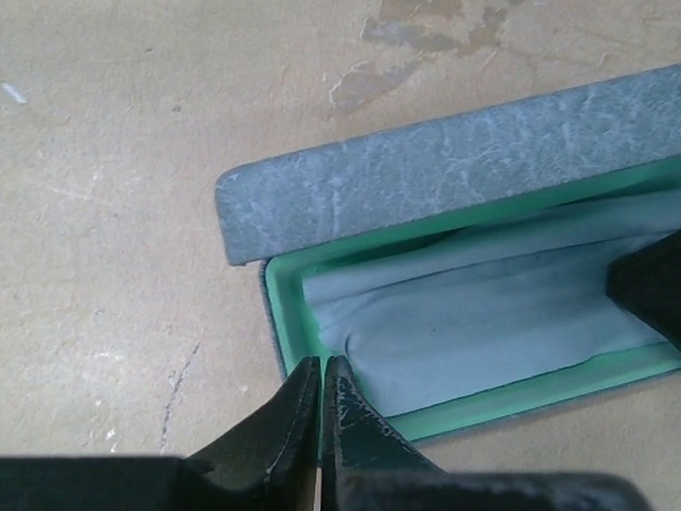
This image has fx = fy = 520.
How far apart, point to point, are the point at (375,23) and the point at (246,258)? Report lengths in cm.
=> 12.8 centimetres
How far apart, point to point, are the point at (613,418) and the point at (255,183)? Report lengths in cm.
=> 14.8 centimetres
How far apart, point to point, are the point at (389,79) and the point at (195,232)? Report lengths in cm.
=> 8.4 centimetres
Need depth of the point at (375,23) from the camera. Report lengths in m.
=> 0.185 metres
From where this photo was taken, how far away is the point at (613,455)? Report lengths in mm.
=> 167 millimetres
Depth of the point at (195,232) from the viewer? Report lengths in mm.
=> 172 millimetres
